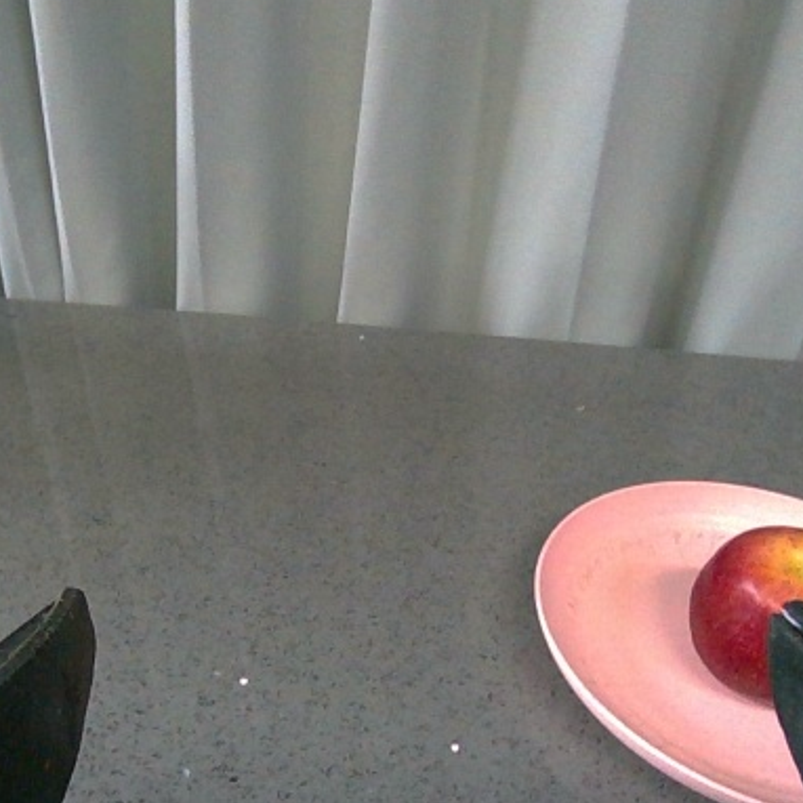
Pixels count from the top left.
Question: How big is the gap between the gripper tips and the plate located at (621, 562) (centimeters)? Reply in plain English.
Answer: Distance from the fingertips to the plate located at (621, 562): 40.2 centimeters.

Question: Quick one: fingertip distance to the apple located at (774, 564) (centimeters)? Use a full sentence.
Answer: The Euclidean distance from the gripper fingertips to the apple located at (774, 564) is 32.7 centimeters.

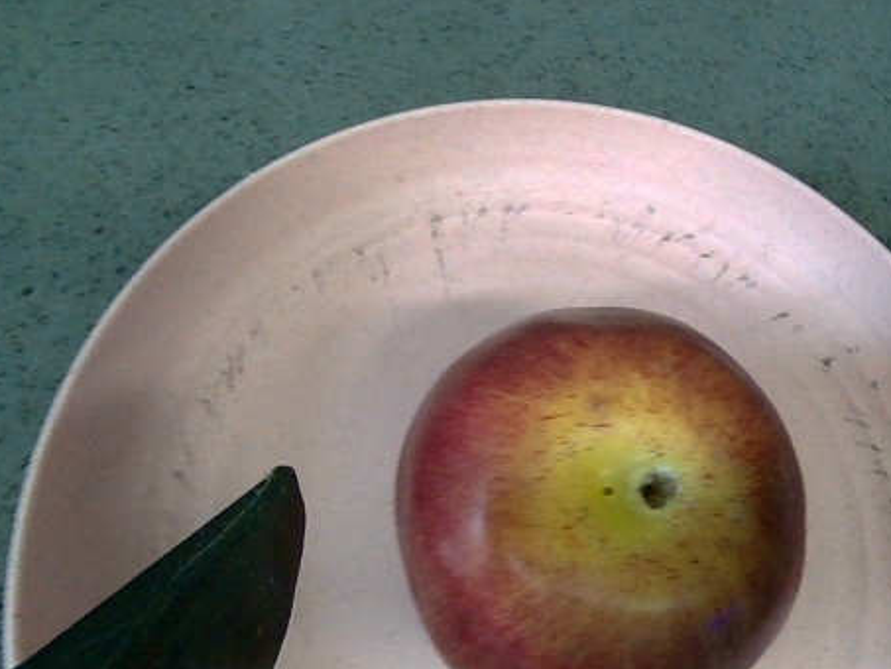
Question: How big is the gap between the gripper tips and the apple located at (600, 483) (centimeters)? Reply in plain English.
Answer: Distance from the fingertips to the apple located at (600, 483): 2.3 centimeters.

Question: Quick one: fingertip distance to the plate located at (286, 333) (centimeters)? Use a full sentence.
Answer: The Euclidean distance from the gripper fingertips to the plate located at (286, 333) is 12.9 centimeters.

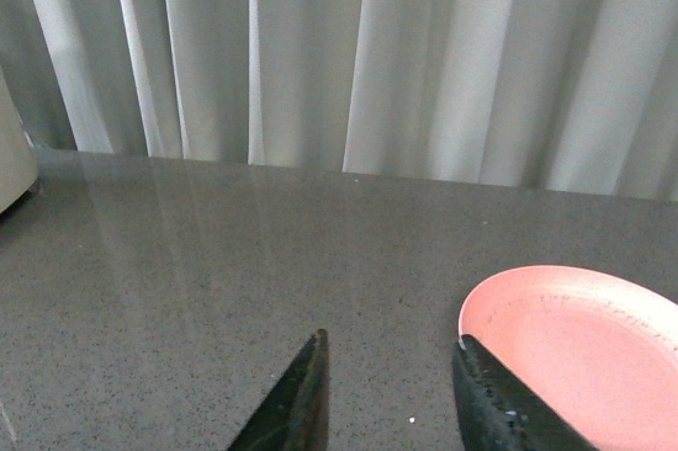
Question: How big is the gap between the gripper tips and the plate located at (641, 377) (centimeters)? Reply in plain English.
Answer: Distance from the fingertips to the plate located at (641, 377): 39.7 centimeters.

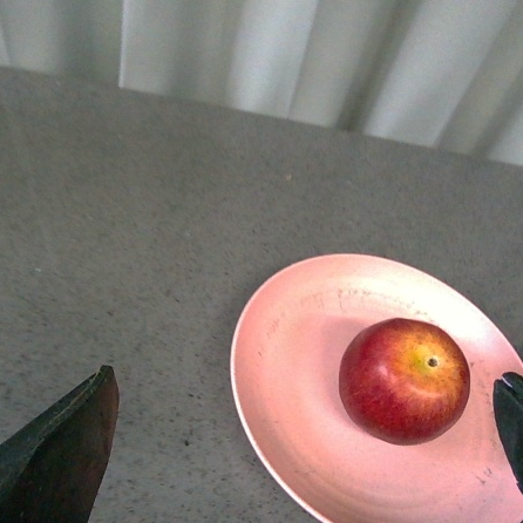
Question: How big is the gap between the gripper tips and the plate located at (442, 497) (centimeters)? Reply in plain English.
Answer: Distance from the fingertips to the plate located at (442, 497): 25.1 centimeters.

